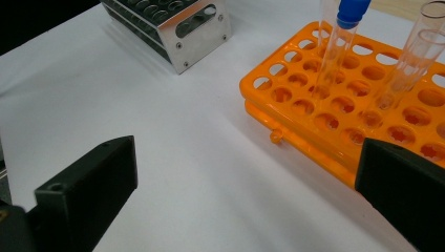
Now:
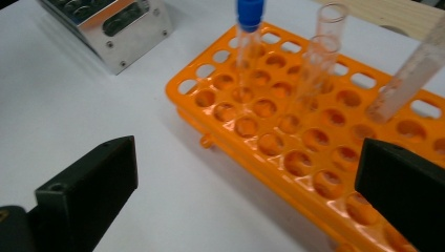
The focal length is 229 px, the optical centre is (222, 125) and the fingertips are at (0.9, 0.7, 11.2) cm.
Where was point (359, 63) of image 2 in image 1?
[440, 65]
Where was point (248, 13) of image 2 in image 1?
[351, 9]
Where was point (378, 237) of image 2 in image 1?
out of view
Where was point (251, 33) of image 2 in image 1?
[348, 29]
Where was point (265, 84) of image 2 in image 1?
[341, 83]
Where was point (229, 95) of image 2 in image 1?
[304, 92]
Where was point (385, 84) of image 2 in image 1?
out of view
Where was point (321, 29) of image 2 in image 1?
[425, 24]
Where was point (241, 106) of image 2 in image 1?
[319, 102]
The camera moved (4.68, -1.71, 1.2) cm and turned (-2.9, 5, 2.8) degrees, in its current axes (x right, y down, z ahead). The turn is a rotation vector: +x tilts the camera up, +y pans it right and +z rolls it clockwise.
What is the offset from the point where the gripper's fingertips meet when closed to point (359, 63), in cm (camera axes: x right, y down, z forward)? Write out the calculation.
Same point in image 1: (440, 65)
Lens distortion: small
With the camera's turn undone = (440, 65) rotated by (2.9, -5, -2.8) degrees = (404, 48)
Disparity in x = 404 − 359 = 45 px
Pixels from centre = 404 − 222 = 182 px
Depth = (focal length × move right − pixels from centre × move ahead) ÷ disparity = (229 × 4.68 − 182 × 1.2) ÷ 45 = (1071.72 − 218.4) ÷ 45 = 853.32 ÷ 45 = 19.0 cm
Right of the camera = (x − centre x) × depth ÷ focal length = (359 − 222) × 19.0 ÷ 229 = 11.4 cm
Down from the camera = (y − centre y) × depth ÷ focal length = (63 − 125) × 19.0 ÷ 229 = -5.1 cm
From the fingertips = (right, down, depth) − fingertips = (11.4, -5.1, 19.0) − (0.9, 0.7, 11.2) = (10.5, -5.8, 7.8) cm
Would closing now pinch that exact spot? no
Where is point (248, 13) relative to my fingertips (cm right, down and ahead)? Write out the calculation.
Same point in image 1: (351, 9)
Lens distortion: small
With the camera's turn undone = (351, 9) rotated by (2.9, -5, -2.8) degrees = (323, -6)
Disparity in x = 323 − 248 = 75 px
Pixels from centre = 323 − 222 = 101 px
Depth = (focal length × move right − pixels from centre × move ahead) ÷ disparity = (229 × 4.68 − 101 × 1.2) ÷ 75 = (1071.72 − 121.2) ÷ 75 = 950.52 ÷ 75 = 12.7 cm
Right of the camera = (x − centre x) × depth ÷ focal length = (248 − 222) × 12.7 ÷ 229 = 1.4 cm
Down from the camera = (y − centre y) × depth ÷ focal length = (13 − 125) × 12.7 ÷ 229 = -6.2 cm
From the fingertips = (right, down, depth) − fingertips = (1.4, -6.2, 12.7) − (0.9, 0.7, 11.2) = (0.5, -6.9, 1.5) cm
Would closing now pinch that exact spot? no
